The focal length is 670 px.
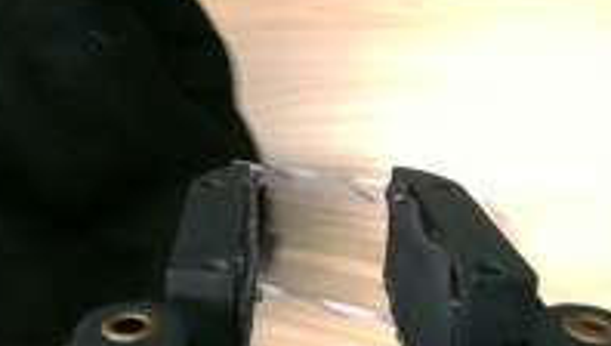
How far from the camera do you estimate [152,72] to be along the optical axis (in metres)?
0.292

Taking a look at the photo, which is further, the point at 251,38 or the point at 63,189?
the point at 251,38

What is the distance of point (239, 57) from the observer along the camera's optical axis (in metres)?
0.495

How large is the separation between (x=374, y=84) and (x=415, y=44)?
0.035 m

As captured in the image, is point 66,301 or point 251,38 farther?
point 251,38

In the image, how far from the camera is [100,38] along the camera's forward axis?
0.276 metres

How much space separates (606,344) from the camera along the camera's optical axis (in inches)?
2.84

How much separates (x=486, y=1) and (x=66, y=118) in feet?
0.889

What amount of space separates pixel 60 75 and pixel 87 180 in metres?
0.045

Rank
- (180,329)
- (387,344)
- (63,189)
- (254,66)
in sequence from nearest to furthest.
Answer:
1. (180,329)
2. (63,189)
3. (387,344)
4. (254,66)

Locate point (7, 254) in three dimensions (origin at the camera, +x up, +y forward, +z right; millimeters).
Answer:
(-33, 266, -122)

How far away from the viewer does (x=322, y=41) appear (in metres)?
0.465

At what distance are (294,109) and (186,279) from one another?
383 mm

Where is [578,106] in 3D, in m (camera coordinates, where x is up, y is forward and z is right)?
(0.036, 0.373, 0.147)

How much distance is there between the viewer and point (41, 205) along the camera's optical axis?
272mm

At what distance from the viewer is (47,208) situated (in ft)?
0.899

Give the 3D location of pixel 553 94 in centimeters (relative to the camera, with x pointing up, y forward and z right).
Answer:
(4.4, 38.1, 13.7)

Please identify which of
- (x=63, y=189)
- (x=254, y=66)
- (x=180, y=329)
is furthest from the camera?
(x=254, y=66)

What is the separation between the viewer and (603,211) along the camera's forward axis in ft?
1.145

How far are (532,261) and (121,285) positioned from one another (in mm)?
208

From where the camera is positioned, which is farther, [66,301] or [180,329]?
[66,301]

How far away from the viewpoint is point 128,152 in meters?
0.287

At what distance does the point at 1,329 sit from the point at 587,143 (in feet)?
0.994
